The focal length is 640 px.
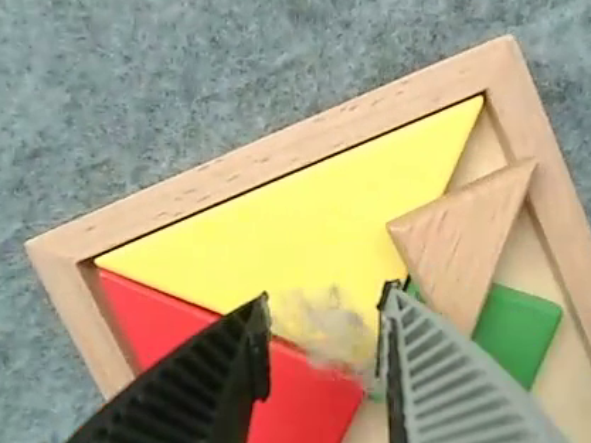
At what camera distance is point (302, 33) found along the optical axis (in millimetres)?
147

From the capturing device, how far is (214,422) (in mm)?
97

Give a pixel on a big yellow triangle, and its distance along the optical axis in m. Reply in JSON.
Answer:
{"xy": [292, 215], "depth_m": 0.144}

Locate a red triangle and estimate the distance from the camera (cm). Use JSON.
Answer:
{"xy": [309, 409], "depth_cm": 15.1}

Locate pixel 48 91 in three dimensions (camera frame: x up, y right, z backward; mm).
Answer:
(31, -58, -153)

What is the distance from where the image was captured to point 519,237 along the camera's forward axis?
0.470ft

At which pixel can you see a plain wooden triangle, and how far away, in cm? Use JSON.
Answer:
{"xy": [465, 237], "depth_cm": 13.7}

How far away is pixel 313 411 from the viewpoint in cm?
15.1

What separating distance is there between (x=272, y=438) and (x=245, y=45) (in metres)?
0.093

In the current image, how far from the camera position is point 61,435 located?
0.550 feet

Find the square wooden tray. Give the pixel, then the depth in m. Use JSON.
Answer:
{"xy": [58, 254], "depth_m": 0.150}

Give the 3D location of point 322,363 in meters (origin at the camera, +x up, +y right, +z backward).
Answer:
(-0.033, 0.006, -0.149)

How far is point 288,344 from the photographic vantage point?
0.151 meters

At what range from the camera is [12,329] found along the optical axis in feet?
0.537

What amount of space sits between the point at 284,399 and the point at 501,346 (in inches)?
2.04

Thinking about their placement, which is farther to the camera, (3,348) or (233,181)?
(3,348)

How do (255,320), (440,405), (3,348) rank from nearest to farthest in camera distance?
(440,405) < (255,320) < (3,348)

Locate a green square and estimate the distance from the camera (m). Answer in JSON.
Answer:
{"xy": [513, 329], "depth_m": 0.145}

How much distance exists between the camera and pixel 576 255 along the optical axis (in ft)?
0.468

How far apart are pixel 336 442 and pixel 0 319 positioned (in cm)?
8.9

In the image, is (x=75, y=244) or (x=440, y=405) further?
(x=75, y=244)

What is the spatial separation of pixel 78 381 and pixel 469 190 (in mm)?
108
